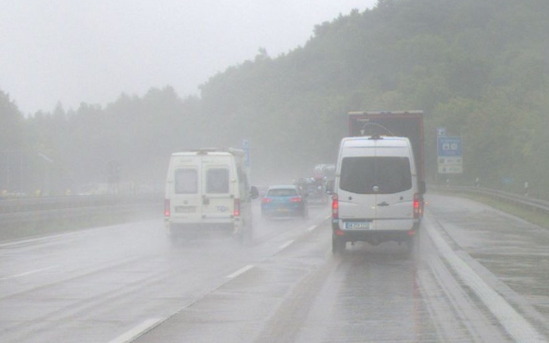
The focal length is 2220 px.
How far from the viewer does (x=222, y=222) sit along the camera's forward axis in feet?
183

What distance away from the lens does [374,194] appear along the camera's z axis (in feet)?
158

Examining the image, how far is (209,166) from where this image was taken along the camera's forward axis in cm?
5565

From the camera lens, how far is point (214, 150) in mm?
55682

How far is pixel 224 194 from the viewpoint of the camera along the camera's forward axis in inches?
2189

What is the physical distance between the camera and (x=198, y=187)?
55.7 metres

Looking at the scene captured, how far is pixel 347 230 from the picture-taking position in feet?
157

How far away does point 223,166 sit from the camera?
183ft

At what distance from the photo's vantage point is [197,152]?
183 feet
